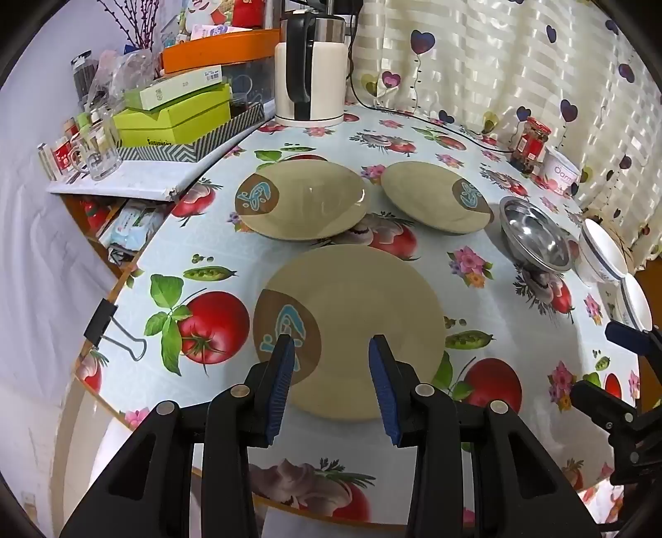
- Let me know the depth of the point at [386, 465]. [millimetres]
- Looking through the camera, the point at [386, 465] is about 137 mm away.
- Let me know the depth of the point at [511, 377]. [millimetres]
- Looking through the camera, the point at [511, 377] is about 172 mm away.
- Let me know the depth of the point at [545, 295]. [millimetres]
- Looking through the camera, the point at [545, 295] is about 225 mm away.
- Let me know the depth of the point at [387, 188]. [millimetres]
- Looking through the camera, the point at [387, 188] is about 283 mm away.
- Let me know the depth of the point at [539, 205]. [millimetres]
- Looking through the camera, the point at [539, 205] is about 349 mm away.
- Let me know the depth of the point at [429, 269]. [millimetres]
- Looking through the camera, the point at [429, 269] is about 236 mm away.
